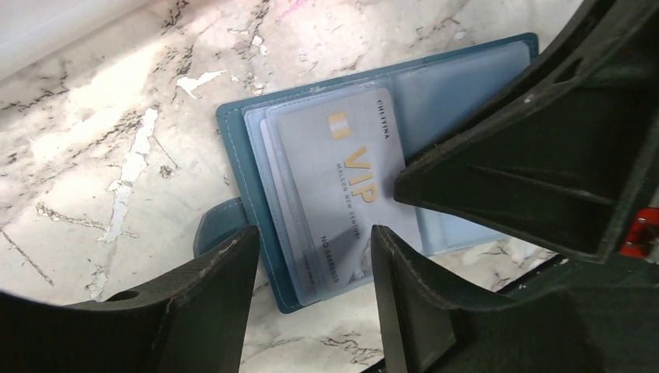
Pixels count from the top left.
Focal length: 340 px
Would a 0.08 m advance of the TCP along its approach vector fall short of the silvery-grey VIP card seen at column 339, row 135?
No.

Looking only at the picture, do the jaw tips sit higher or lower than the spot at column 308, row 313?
Higher.

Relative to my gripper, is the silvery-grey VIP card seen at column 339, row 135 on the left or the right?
Right.

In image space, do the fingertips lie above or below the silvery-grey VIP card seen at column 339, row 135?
Below.

